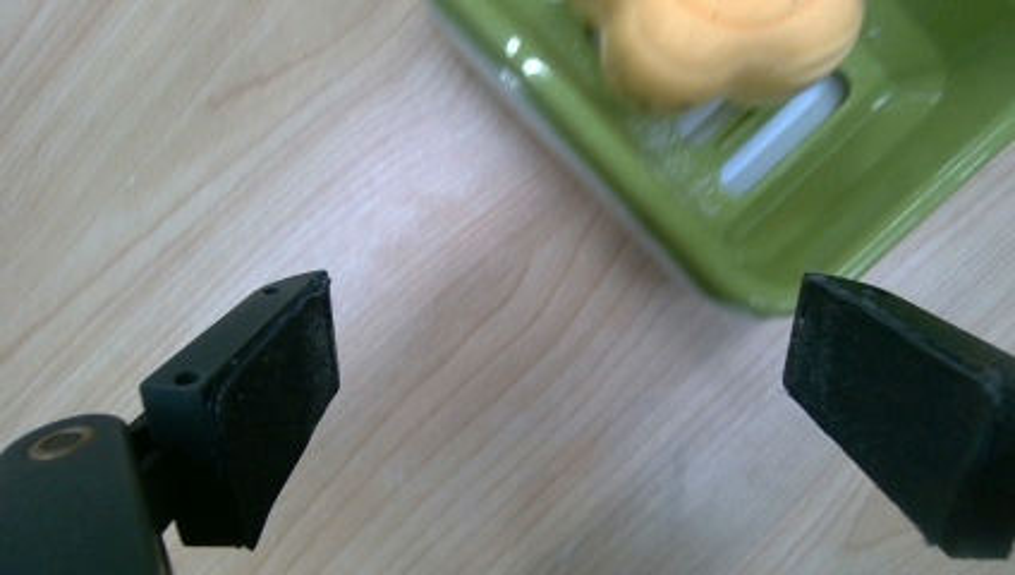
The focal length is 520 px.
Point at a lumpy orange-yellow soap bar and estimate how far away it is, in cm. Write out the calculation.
Position in the image: (693, 51)
Edge pixels: (602, 55), (846, 55)
Span in pixels = 846 - 602 = 244 px
Real span ~ 4.9 cm
Depth = focal length * real span / span in pixels = 520 * 4.9 / 244 = 10.4 cm
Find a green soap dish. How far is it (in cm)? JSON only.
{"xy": [920, 125], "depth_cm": 12.2}
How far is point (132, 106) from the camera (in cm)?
15.1
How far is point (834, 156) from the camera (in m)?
0.13
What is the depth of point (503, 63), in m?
0.11
